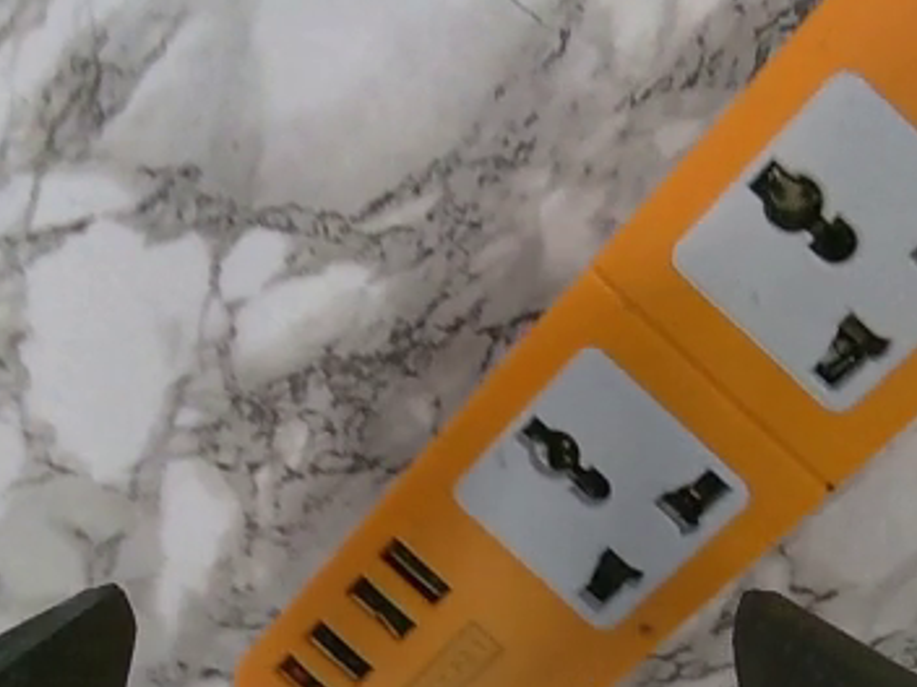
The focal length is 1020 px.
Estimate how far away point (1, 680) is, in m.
0.109
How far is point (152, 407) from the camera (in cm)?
21.0
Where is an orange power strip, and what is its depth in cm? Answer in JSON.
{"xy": [900, 188], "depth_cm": 13.4}
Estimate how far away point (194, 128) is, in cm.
19.0
